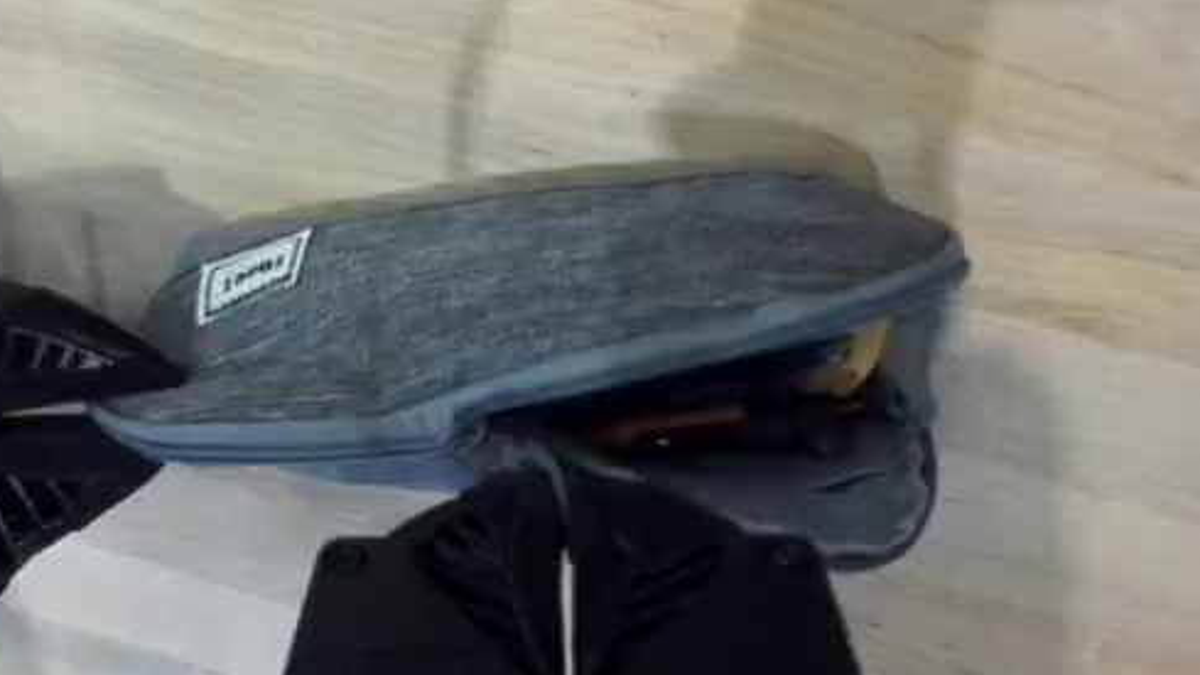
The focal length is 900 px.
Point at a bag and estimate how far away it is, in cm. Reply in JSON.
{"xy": [668, 327], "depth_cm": 21.6}
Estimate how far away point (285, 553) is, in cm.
34.3
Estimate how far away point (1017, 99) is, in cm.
23.8
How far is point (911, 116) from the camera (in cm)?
24.4
